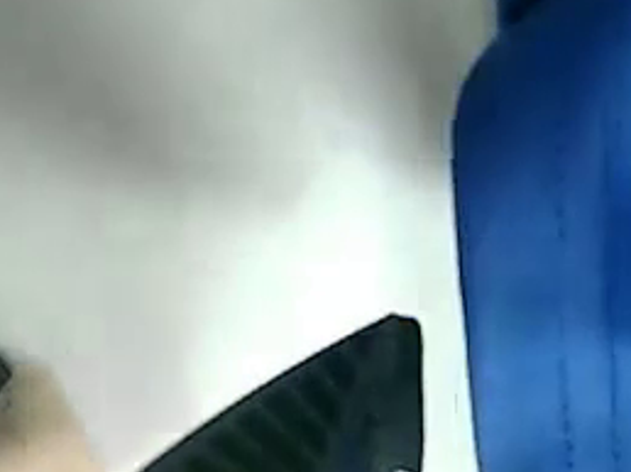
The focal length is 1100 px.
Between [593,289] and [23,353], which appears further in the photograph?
[23,353]

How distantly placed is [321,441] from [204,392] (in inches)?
1.96

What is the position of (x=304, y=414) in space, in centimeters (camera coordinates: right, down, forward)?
(-0.1, 1.8, 11.6)

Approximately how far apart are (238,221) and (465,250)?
0.030m

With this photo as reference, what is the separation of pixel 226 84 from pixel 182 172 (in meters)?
0.014

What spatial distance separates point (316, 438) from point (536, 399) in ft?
0.127

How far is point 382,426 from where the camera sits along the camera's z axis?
12.5cm

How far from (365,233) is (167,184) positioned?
0.084ft

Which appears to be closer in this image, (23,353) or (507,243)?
(507,243)

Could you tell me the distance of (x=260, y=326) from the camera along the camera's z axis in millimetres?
150

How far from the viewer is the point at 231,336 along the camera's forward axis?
0.152m

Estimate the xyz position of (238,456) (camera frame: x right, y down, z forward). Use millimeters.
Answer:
(-7, 21, 109)

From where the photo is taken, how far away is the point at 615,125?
0.120 meters

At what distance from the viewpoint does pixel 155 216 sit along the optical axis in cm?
14.5

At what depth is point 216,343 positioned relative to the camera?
0.504 feet

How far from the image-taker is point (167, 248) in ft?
0.484

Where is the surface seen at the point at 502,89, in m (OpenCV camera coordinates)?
(0.021, -0.016, 0.121)

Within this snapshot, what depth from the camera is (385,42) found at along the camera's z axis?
12.6 centimetres

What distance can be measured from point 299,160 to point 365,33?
1.9 cm

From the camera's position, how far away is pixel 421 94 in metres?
0.128
